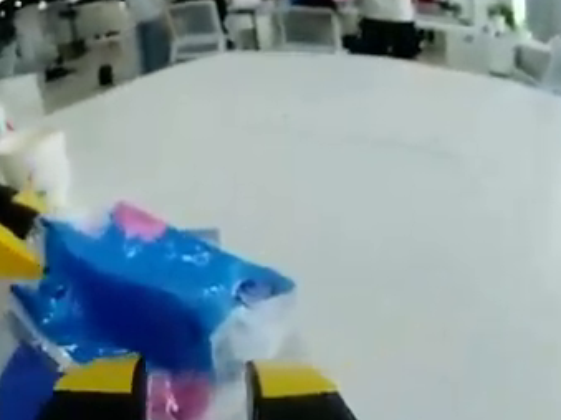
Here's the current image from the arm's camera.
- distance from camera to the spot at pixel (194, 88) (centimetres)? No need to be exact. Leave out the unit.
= 67
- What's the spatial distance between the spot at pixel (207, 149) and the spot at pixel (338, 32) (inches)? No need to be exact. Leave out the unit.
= 86
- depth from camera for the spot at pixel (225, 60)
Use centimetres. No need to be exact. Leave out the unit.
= 96
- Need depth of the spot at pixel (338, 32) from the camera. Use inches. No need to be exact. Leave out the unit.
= 86
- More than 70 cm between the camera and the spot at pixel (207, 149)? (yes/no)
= no
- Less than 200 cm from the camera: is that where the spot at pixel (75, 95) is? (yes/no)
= no
